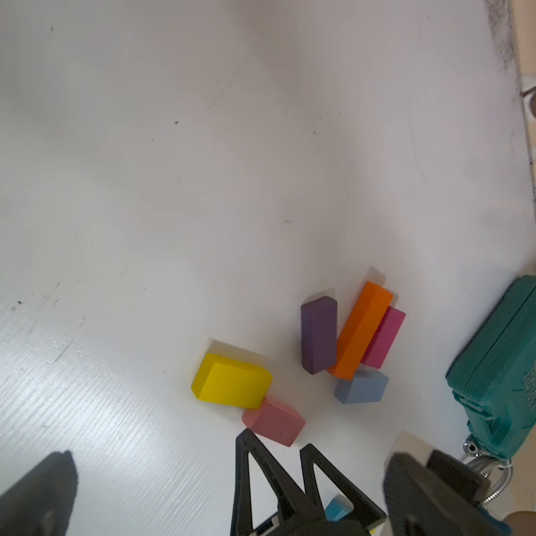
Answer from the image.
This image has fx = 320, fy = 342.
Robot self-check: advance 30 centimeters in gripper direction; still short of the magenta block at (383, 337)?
no

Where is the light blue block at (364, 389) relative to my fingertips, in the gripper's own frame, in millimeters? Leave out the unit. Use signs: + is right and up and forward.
(137, -149, 188)

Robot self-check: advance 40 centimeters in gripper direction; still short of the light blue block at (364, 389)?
no

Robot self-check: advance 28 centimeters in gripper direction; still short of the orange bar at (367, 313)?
no

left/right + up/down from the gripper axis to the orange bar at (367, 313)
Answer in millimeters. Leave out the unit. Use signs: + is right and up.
(126, -66)

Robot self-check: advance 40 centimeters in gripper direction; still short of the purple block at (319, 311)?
no

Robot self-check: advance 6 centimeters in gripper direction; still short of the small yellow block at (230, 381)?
yes

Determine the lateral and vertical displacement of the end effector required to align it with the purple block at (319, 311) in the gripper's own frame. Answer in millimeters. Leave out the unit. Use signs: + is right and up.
(74, -49)

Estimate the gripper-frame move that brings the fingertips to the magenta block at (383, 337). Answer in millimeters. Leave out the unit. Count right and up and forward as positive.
(150, -96, 199)

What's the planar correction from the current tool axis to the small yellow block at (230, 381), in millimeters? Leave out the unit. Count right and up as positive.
(-1, -80)

